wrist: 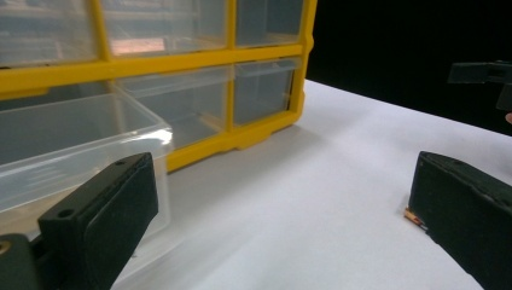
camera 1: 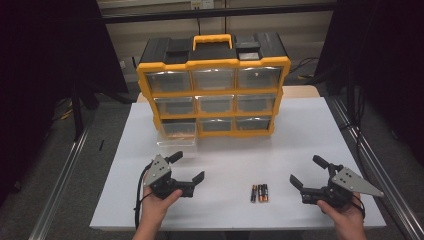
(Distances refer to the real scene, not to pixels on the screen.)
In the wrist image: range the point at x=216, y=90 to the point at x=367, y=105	33.2 cm.
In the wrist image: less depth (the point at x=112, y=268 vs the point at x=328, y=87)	The point at x=112, y=268.
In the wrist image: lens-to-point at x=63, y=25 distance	17.3 cm.
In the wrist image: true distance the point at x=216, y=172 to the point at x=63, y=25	17.6 cm.
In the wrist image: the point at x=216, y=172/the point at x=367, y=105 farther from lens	The point at x=367, y=105.
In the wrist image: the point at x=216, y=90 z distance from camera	27.9 cm.
